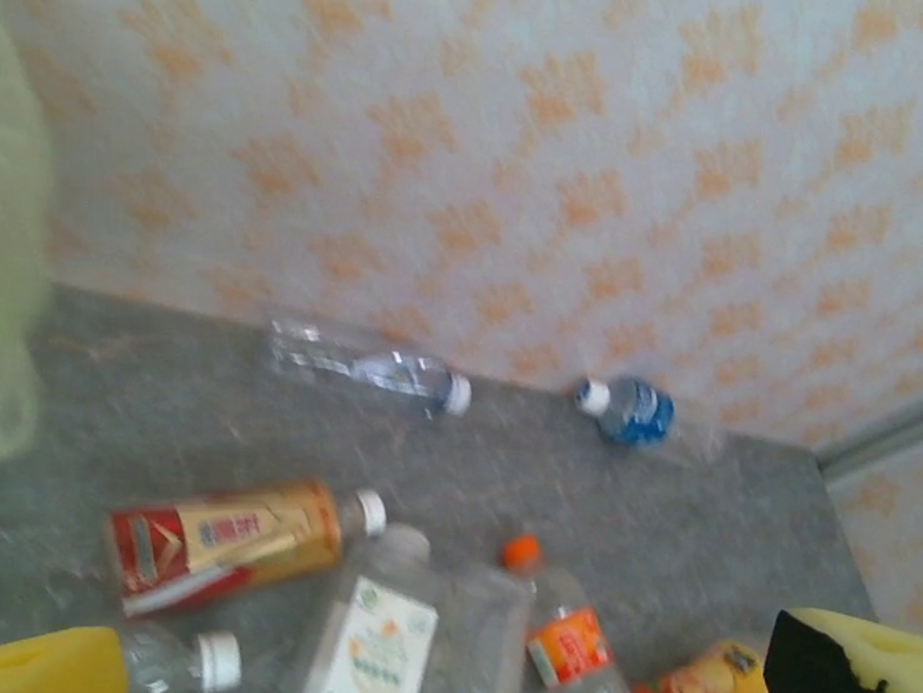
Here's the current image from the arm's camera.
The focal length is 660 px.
**Question:** Between saying the white cap at column 219, row 648 is on the photo's right and saying it is on the photo's left, which is accurate, the first or the second?
**Answer:** The second

**Question:** Seen from the camera, does reaching the white label at column 370, row 692 from its right put the hand between the white cap at column 219, row 648 and the white label at column 370, row 692?
**Answer:** No

**Question:** Taking error as where the robot ended minus where it should be, in image x increasing rightward: if it should be at the orange label at column 570, row 648 but ended at the white label at column 370, row 692, is the error negative or positive?
**Answer:** Negative

**Question:** A slot cut to match the width of the white cap at column 219, row 648 is used for the white label at column 370, row 692. Is the slot too wide or too narrow for it?
**Answer:** Too narrow

**Question:** With a single light equally far from each, which of the white cap at column 219, row 648 or the white label at column 370, row 692 would shade a bigger patch of the surface behind it?
**Answer:** The white label

